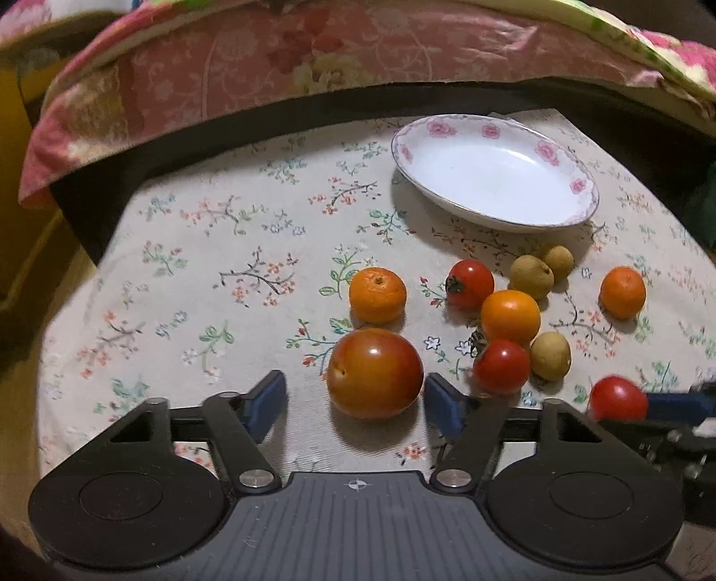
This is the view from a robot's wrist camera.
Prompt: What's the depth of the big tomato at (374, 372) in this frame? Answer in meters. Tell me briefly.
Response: Seen from the camera, the big tomato at (374, 372) lies at a depth of 0.130 m.

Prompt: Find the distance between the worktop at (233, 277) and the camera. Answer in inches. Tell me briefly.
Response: From the viewpoint of this photo, the worktop at (233, 277) is 8.3 in away.

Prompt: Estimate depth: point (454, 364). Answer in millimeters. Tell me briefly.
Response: Seen from the camera, point (454, 364) lies at a depth of 169 mm.

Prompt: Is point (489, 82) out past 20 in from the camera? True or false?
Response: false

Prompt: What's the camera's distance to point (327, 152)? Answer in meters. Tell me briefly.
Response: From where the picture was taken, point (327, 152) is about 0.307 m away.

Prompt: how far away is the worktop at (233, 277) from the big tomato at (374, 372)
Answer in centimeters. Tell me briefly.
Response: Going straight from the big tomato at (374, 372) to the worktop at (233, 277) covers 12.8 cm.

